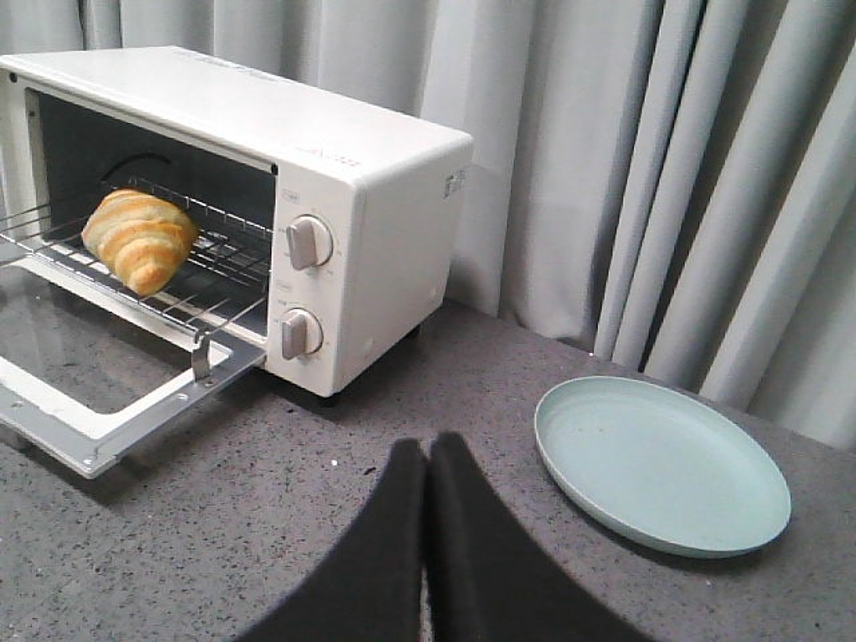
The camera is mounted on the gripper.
**Question:** Getting the bread to the pale teal plate at <652, 462> means moving it which way on screen, right or left?
**Answer:** Right.

**Question:** For moving the pale teal plate at <652, 462> to the bread, state the direction in the image: up or down.
**Answer:** Up.

**Question:** Does the width of the bread exceed 20 centimeters? Answer yes or no.
**Answer:** No.

